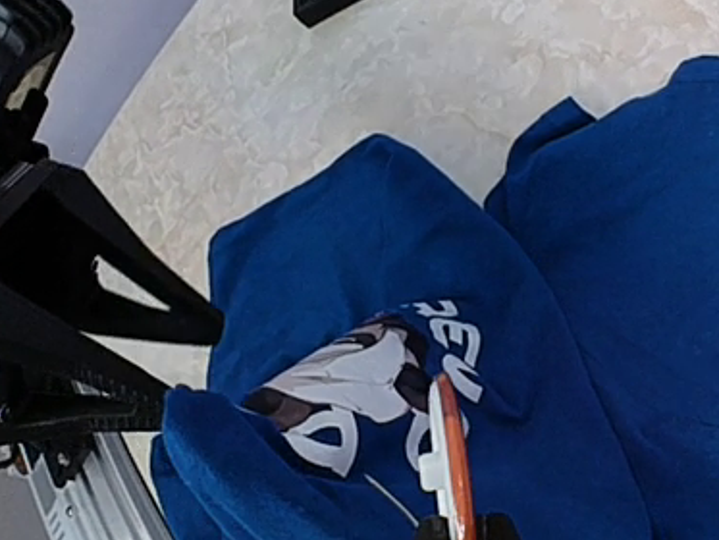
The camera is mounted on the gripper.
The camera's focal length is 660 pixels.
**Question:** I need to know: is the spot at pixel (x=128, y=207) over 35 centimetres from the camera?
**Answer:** yes

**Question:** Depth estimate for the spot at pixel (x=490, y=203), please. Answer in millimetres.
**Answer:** Somewhere near 351 millimetres.

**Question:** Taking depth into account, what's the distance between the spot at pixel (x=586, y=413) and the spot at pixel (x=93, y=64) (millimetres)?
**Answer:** I get 600 millimetres.

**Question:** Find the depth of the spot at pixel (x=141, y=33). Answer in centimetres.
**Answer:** It's roughly 65.3 centimetres from the lens.

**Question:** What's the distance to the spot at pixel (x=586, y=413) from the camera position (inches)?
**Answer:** 11.2 inches or so.

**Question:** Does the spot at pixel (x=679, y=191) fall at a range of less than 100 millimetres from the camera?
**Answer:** no

